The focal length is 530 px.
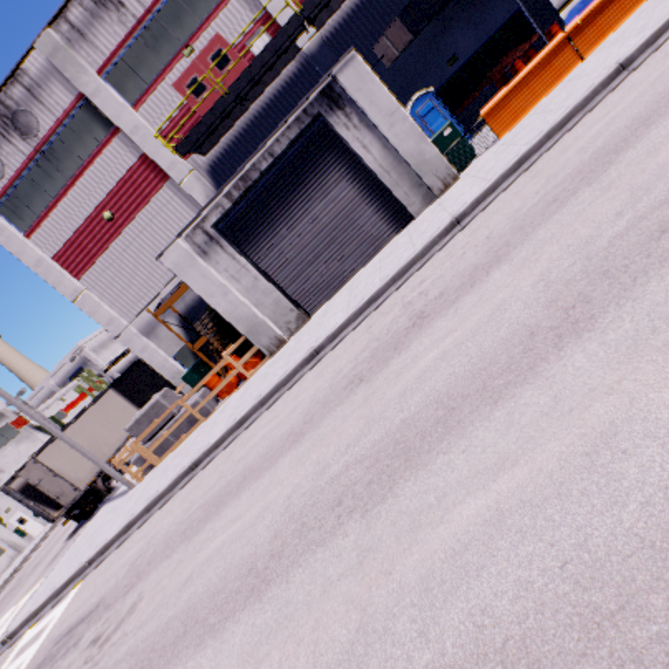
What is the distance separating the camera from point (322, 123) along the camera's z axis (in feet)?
56.1

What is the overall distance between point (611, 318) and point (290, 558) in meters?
4.78

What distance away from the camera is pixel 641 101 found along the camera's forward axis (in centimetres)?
924

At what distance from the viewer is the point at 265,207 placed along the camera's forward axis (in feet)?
59.3

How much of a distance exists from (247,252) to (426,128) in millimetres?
9722

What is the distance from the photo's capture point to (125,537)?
643 inches

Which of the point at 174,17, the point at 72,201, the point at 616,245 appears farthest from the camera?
the point at 72,201

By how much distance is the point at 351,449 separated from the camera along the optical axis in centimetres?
779

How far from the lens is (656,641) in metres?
2.52

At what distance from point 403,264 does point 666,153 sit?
723 centimetres

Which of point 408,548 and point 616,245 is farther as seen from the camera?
point 616,245

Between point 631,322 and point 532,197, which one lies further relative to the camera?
point 532,197

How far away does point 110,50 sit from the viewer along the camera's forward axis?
24195 mm

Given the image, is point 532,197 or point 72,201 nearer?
point 532,197

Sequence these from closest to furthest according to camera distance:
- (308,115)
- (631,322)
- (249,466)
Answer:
(631,322), (249,466), (308,115)

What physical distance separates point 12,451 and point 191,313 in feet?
114

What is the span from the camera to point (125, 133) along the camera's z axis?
2501 centimetres

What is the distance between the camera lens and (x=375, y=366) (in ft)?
32.5

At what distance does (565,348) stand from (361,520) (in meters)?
2.97

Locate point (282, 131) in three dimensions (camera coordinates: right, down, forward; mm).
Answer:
(-1474, -6226, 17013)

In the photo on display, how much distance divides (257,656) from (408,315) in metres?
6.80

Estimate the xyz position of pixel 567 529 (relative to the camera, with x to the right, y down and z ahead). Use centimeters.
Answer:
(166, 139, 353)

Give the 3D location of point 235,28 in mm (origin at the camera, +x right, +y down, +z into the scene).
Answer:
(-3903, -12708, 23464)
